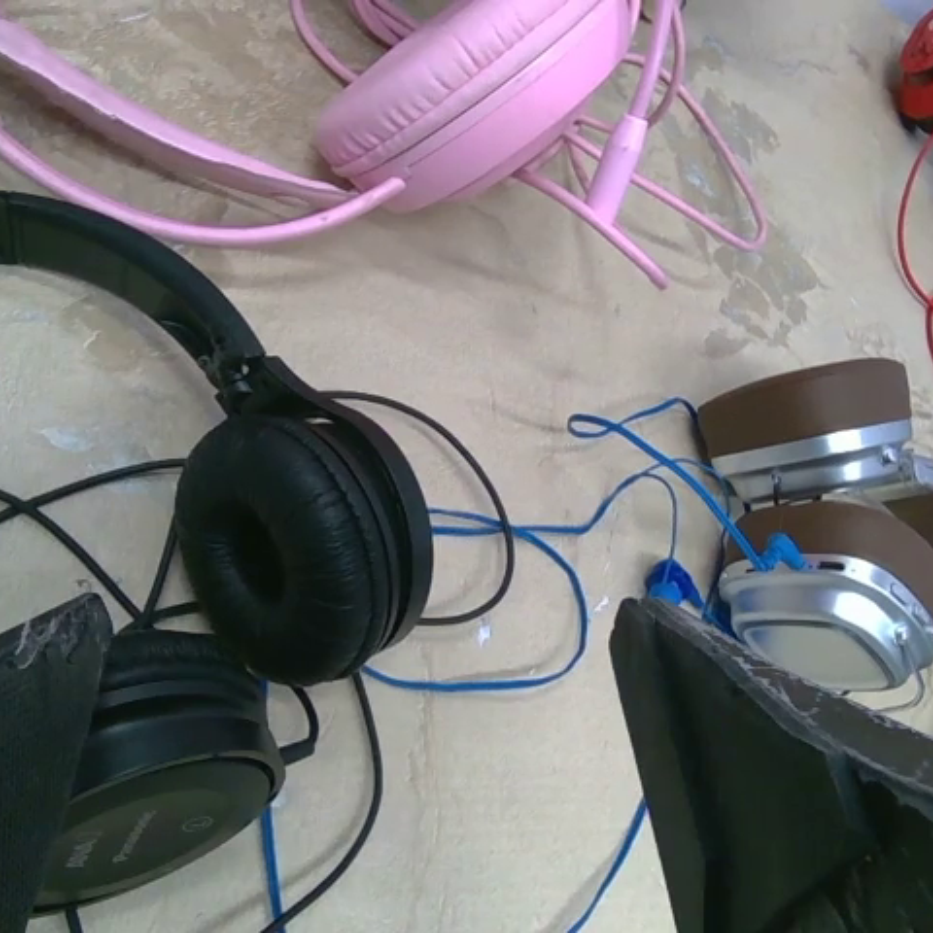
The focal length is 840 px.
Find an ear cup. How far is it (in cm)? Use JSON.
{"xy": [286, 543], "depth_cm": 18.7}
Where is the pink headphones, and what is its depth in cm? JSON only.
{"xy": [459, 111], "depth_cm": 22.8}
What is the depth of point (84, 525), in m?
0.223
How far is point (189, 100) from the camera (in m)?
0.274
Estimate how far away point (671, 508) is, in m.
0.339
